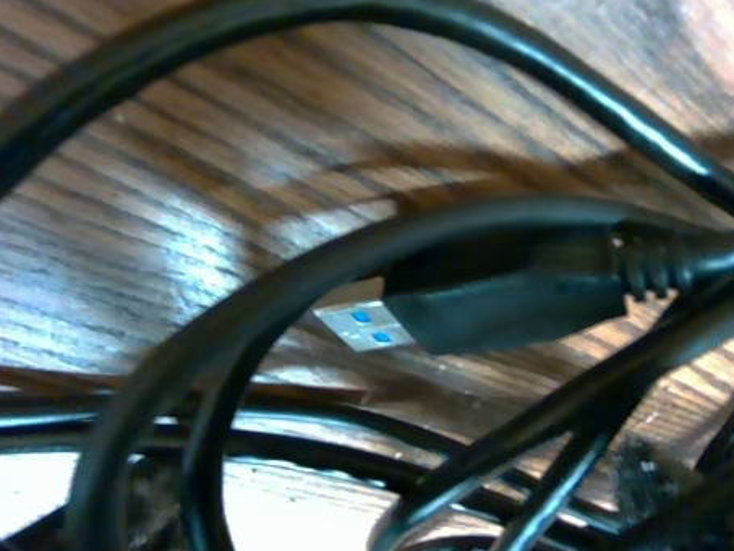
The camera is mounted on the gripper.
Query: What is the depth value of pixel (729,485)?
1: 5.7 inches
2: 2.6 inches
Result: 2
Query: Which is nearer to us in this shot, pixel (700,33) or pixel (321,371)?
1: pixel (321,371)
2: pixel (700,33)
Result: 2
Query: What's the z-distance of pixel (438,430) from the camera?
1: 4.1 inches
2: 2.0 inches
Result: 1
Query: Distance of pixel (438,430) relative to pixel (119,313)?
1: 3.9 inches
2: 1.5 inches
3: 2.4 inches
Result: 3
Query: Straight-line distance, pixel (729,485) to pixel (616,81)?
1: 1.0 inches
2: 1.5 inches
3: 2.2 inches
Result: 3
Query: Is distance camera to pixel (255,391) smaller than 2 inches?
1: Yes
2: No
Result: 2
